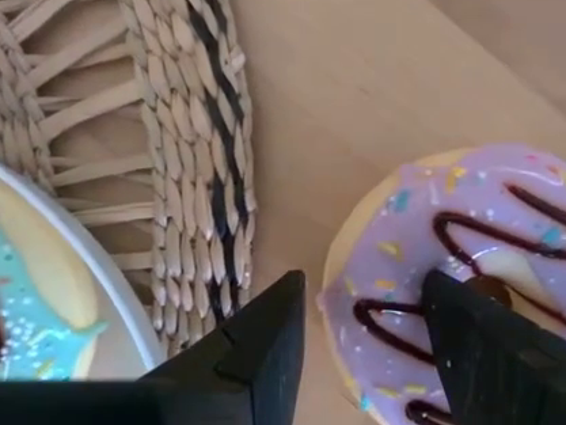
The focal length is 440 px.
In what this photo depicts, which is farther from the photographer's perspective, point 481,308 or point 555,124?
point 555,124

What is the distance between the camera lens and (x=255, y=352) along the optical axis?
6.6 centimetres

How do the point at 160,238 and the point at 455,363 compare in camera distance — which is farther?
the point at 160,238

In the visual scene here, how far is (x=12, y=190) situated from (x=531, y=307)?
12.9cm

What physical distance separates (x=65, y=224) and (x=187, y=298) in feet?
0.127

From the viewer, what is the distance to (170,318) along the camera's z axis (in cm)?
13.4

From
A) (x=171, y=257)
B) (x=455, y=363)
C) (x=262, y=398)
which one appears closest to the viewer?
(x=262, y=398)

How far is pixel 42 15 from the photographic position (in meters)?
0.134

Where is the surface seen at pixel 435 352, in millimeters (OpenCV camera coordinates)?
(35, 32, 97)

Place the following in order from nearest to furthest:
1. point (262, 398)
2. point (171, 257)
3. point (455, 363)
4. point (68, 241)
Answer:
point (262, 398), point (455, 363), point (68, 241), point (171, 257)

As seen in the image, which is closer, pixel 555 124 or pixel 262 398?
pixel 262 398

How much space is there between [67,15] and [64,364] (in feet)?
0.315

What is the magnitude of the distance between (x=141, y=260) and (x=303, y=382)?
0.201 ft

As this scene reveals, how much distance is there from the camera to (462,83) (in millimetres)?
120

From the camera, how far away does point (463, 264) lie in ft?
0.341

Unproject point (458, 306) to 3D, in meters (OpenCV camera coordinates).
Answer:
(0.035, 0.018, 0.083)

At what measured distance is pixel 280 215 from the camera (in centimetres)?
13.1

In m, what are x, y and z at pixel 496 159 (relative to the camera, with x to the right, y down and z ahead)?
(0.052, -0.013, 0.103)

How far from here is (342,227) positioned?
0.422 ft

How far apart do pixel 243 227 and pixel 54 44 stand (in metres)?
0.076

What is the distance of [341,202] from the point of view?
0.128 meters

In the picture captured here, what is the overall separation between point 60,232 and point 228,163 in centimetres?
4.5

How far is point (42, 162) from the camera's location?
0.137 meters
